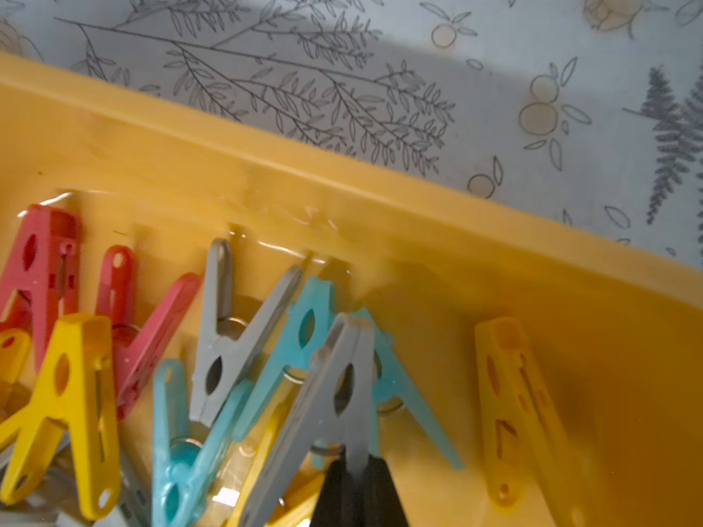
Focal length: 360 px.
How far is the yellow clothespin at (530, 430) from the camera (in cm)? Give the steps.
Physical span ~ 2.5 cm
Opposite edges: (484, 448), (559, 420)
Span in the image = sqrt((559 - 484)**2 + (448 - 420)**2) = 80 px
Depth = focal length * physical span / span in the image = 360 * 2.5 / 80 = 11.2 cm
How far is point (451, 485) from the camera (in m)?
0.123
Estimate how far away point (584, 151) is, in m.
0.125
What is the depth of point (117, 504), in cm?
11.8
